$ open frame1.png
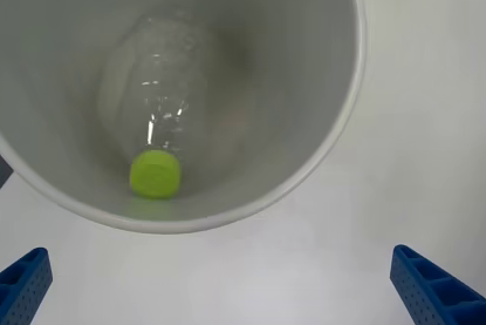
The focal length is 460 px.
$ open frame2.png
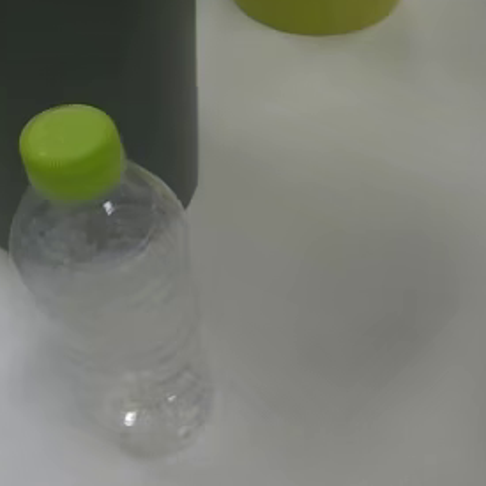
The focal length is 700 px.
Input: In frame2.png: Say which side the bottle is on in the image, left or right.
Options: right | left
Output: left
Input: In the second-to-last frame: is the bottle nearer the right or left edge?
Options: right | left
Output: left
